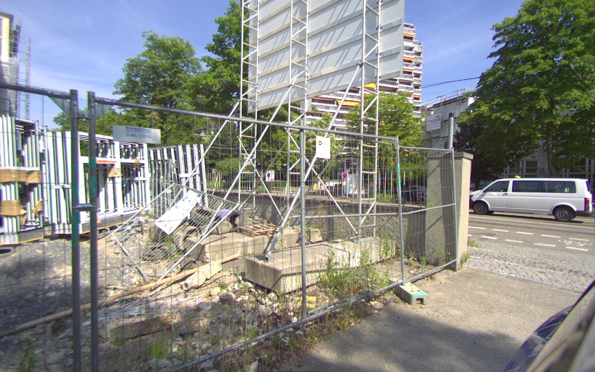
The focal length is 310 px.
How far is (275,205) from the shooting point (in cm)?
881

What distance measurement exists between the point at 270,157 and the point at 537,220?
3011cm

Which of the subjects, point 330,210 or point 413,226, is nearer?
point 413,226

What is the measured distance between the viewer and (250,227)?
6.49 metres

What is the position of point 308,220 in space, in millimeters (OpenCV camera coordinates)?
(390, 943, 7831)

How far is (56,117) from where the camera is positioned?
46.9 m

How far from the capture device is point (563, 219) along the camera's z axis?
14086 millimetres

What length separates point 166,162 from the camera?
1019 centimetres

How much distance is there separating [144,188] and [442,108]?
130 ft

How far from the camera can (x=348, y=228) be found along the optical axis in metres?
6.92

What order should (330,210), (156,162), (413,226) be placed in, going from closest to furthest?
(413,226) < (330,210) < (156,162)

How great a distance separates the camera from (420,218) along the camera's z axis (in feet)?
18.9

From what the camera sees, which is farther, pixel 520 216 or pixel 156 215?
pixel 520 216

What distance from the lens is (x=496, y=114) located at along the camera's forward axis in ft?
62.3

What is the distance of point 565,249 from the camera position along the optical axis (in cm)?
833

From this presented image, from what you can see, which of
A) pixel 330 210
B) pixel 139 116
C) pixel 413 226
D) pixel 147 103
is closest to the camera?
pixel 147 103

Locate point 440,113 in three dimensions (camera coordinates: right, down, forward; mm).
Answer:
(18708, -8426, 39046)

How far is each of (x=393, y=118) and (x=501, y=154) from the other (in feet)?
29.6

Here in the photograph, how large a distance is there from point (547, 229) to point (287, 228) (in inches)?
404

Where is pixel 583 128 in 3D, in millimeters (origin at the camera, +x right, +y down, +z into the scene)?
(17459, -3100, 18485)

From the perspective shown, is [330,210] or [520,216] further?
[520,216]

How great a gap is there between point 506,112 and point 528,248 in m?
14.0

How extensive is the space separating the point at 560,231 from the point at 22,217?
50.2 feet
